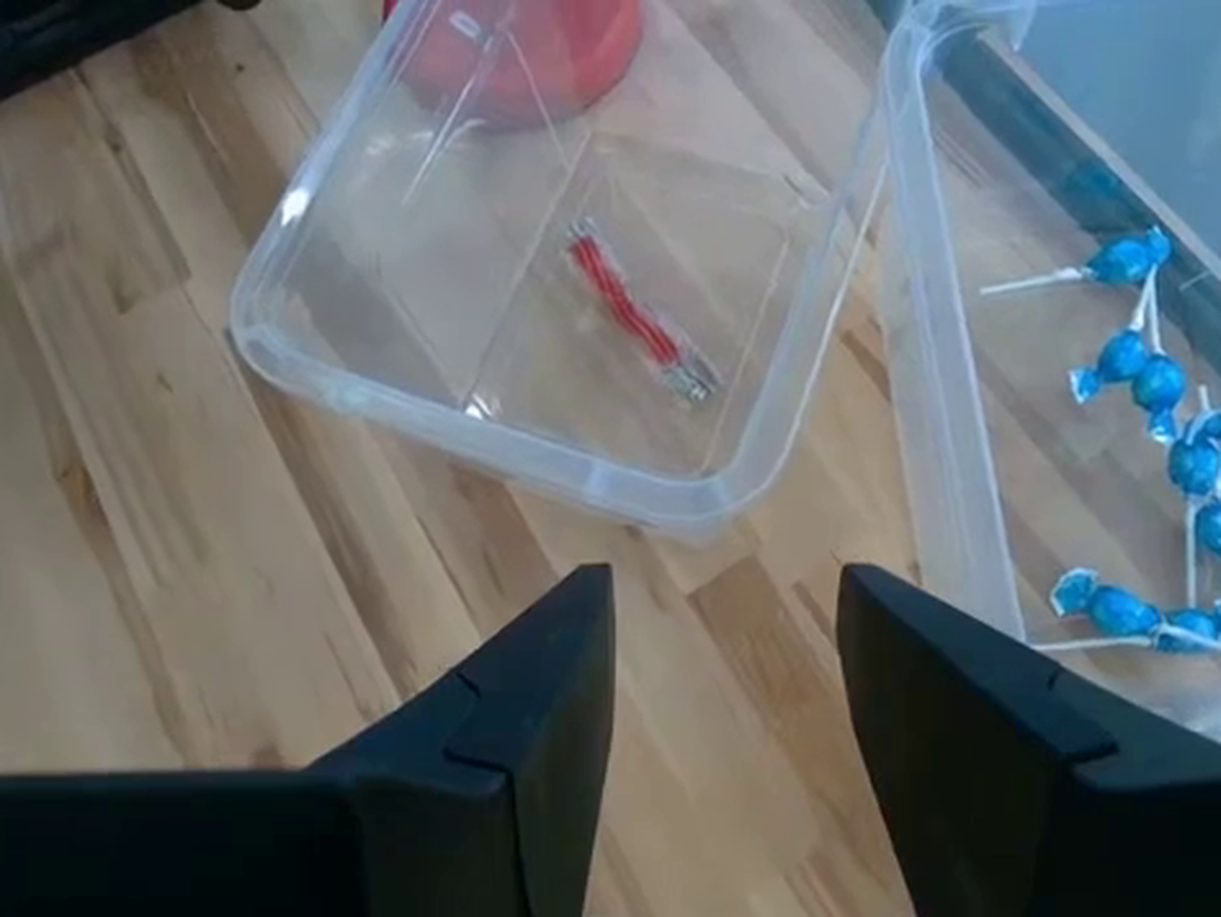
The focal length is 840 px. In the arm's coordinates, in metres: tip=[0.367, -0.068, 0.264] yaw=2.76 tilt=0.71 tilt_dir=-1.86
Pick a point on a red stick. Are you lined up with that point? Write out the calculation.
Red stick: pixel (642, 315)
Spot straight below the gripper: (737, 710)
Error right in the image ≈ -0.043 m
Error up in the image ≈ 0.193 m
Image right, in the arm's axes = (cos(yaw), sin(yaw)) = (cos(2.76), sin(2.76)) = (-0.928, 0.372)
Image up, in the arm's axes = (-sin(yaw), cos(yaw)) = (-0.372, -0.928)
Move = error right × image right + error up × image up = -0.043 × (-0.928, 0.372) + 0.193 × (-0.372, -0.928) = (-0.032, -0.195) m
Target = tip + move = (0.367, -0.068) + (-0.032, -0.195) = (0.335, -0.263) m
Length of the move = √((-0.032)² + (-0.195)²) = 0.198 m
Lined up (within 0.02 m)? 0.198 ≥ 0.02, so no
